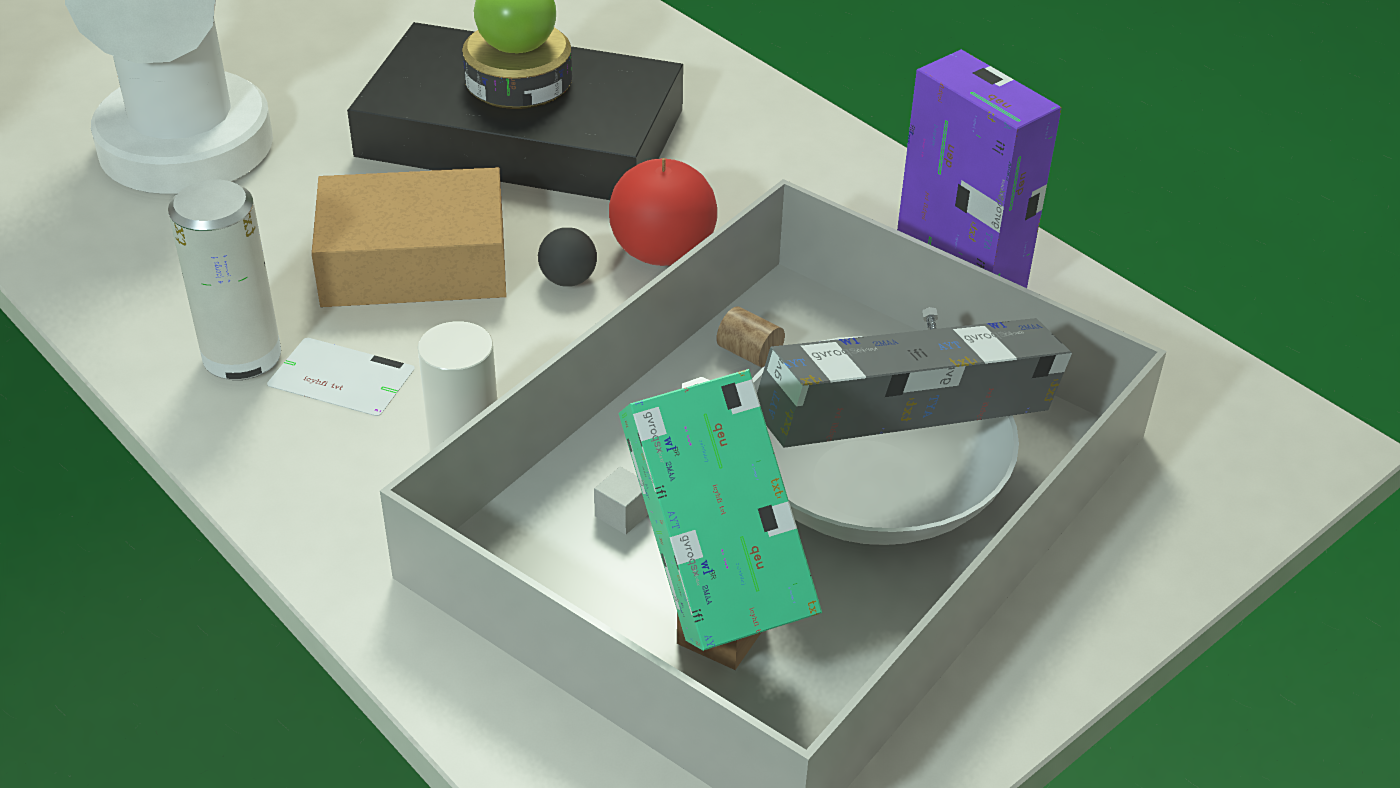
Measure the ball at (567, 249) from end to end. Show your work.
True size ~ 4.2 cm
Edge pixels: (567, 227), (567, 286)
Apparent size = 286 - 227 = 59 px
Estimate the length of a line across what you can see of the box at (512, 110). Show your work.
True size ~ 24.5 cm
Edge pixels: (363, 88), (669, 135)
Apparent size = sqrt((669 - 363)**2 + (135 - 88)**2) = 310 px
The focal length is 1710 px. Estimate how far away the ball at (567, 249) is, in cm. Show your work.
Depth = focal length * true size / apparent size = 1710 * 4.2 / 59 = 121.7 cm
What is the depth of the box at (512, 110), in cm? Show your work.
Depth = focal length * true size / apparent size = 1710 * 24.5 / 310 = 135.1 cm
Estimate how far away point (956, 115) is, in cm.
115.5
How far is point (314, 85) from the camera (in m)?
1.44
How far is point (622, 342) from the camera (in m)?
1.13
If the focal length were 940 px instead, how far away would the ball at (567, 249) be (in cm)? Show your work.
Depth = focal length * true size / apparent size = 940 * 4.2 / 59 = 66.9 cm
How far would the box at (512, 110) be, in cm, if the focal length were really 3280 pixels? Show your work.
Depth = focal length * true size / apparent size = 3280 * 24.5 / 310 = 259.2 cm
